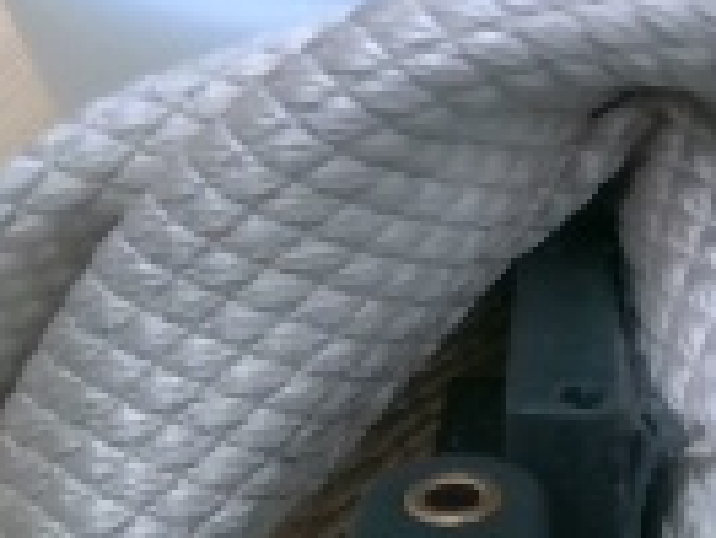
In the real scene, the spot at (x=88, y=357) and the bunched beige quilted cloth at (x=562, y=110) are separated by 3.8 cm, point to point.
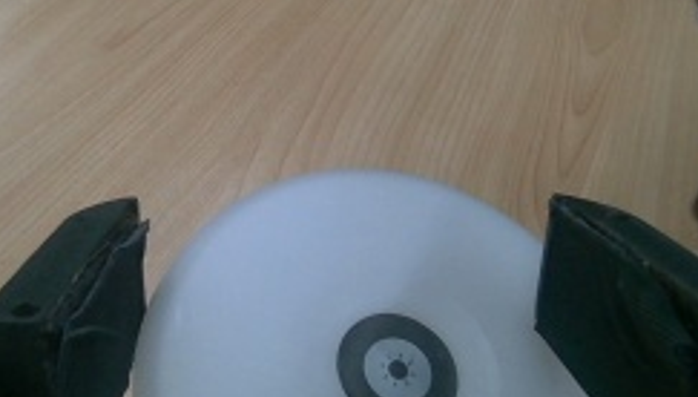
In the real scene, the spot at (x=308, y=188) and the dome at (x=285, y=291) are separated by 2.2 cm, point to point.
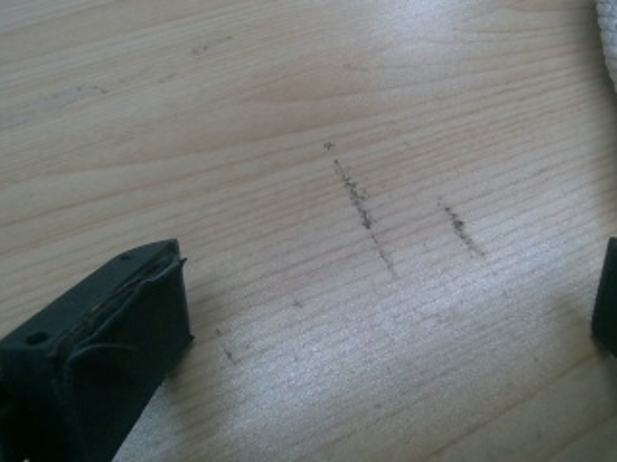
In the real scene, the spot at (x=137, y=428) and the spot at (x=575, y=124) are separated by 14.0 cm, point to point.
